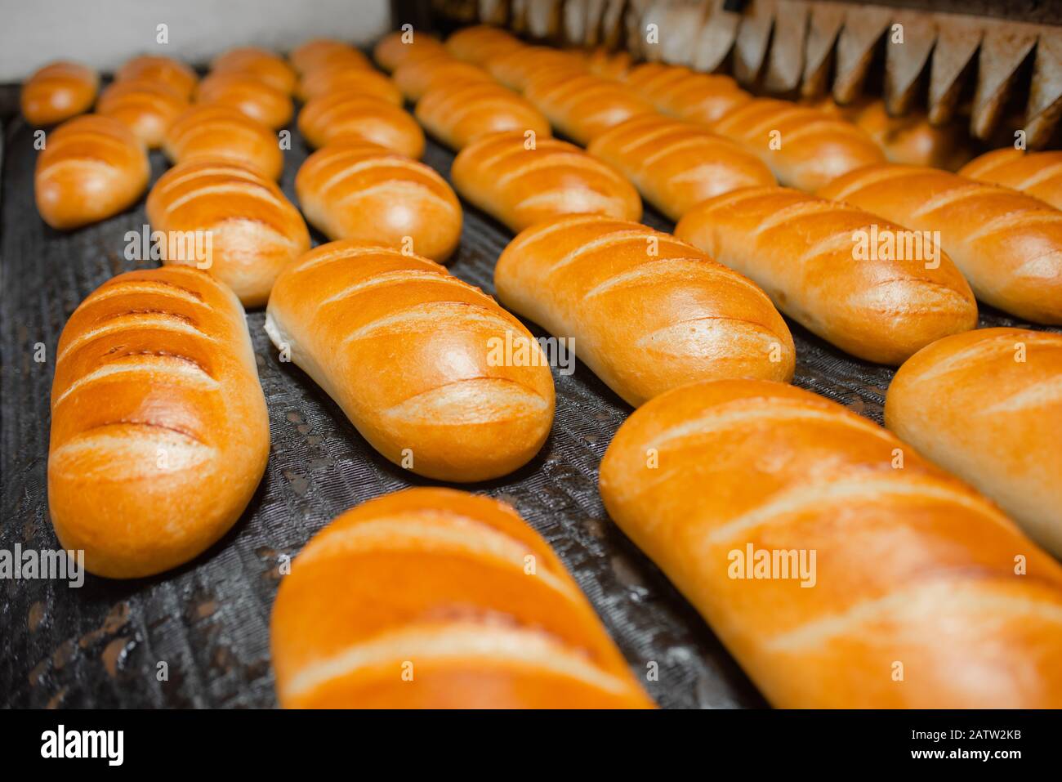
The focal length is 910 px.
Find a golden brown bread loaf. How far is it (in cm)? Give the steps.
Pixel: (439, 613)
Endpoints: (279, 594), (614, 645)
Size in the image = sqrt((614 - 279)**2 + (645 - 594)**2) = 339 px
Real size ~ 10.5 cm
Distance from the camera = focal length * real size / size in the image = 910 * 10.5 / 339 = 28.2 cm
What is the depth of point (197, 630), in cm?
34.6
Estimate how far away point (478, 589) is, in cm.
28.6
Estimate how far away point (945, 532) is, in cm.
29.2
